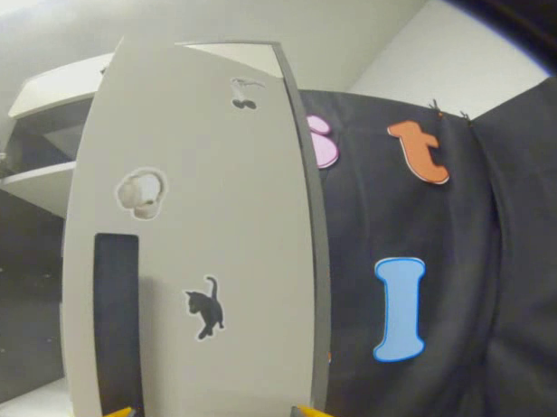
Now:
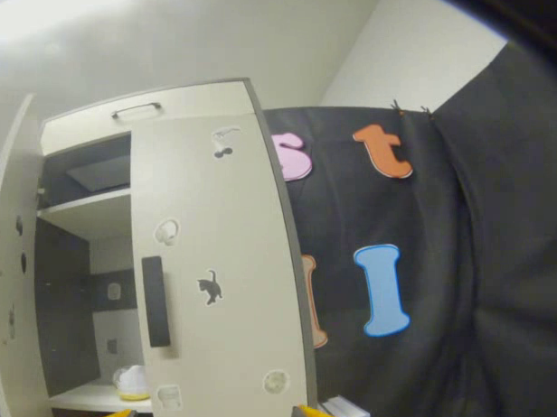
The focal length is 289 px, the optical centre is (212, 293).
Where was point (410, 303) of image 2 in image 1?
[426, 328]
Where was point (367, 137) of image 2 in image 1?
[403, 133]
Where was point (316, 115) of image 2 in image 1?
[346, 101]
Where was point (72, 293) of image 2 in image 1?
[33, 280]
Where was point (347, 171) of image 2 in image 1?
[377, 167]
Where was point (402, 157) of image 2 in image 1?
[439, 161]
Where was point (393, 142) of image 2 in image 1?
[431, 143]
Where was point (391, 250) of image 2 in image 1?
[417, 265]
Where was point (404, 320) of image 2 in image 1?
[418, 346]
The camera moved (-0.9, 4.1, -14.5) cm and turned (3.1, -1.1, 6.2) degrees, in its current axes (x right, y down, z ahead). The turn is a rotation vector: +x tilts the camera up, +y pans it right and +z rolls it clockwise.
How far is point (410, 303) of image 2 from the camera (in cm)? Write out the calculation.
Match in image 1: (426, 328)
Lens distortion: too large to triangulate
Depth by eye ~ 76.8 cm
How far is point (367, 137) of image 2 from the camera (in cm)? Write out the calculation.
Match in image 1: (403, 133)
Lens distortion: too large to triangulate
Depth by eye ~ 82.1 cm
